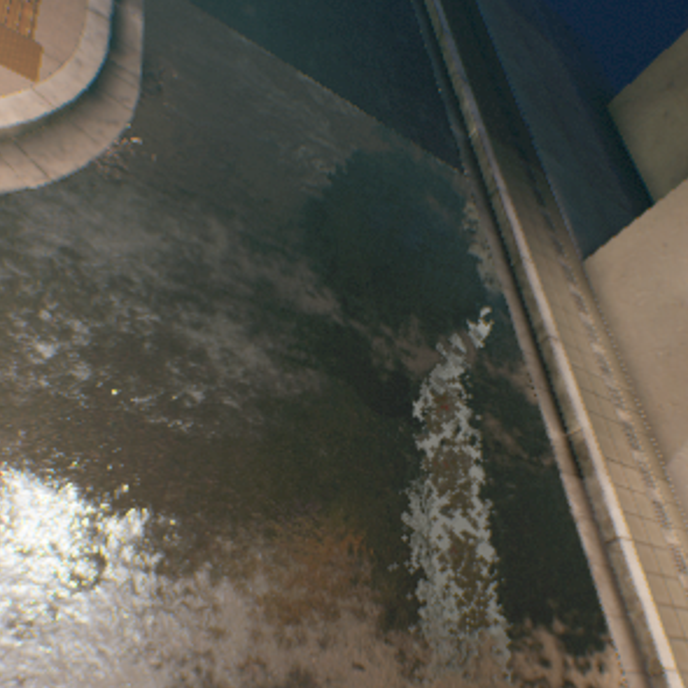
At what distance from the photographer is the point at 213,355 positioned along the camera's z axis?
19.1ft

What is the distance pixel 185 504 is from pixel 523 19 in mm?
16717

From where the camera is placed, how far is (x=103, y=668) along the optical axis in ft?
12.8

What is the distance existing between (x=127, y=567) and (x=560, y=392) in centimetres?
596

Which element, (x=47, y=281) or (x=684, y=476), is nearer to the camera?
(x=47, y=281)

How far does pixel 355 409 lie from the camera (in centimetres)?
647

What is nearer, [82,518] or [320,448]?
[82,518]

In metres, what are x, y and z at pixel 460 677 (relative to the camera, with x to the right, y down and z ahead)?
(0.89, 2.54, 5.37)

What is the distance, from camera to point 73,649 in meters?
3.88

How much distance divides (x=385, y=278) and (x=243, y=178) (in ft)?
5.80

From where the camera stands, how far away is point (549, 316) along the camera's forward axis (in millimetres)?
9621

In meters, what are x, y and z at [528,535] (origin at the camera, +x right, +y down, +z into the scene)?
(1.79, 1.87, 6.95)

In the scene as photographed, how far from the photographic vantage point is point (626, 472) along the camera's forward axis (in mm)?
8481

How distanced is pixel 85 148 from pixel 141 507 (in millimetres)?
3155

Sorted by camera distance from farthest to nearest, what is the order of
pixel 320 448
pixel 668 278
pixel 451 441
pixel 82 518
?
1. pixel 668 278
2. pixel 451 441
3. pixel 320 448
4. pixel 82 518

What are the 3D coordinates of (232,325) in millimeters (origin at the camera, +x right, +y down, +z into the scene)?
(-887, -115, 6140)

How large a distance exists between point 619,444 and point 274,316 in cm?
475

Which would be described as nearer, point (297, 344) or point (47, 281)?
point (47, 281)

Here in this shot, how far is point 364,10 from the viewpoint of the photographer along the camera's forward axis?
40.4ft

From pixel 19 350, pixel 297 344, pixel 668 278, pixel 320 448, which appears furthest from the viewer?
pixel 668 278

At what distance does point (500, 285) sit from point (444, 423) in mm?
3145

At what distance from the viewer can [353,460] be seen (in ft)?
19.9

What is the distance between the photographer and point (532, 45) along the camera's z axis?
57.0 ft
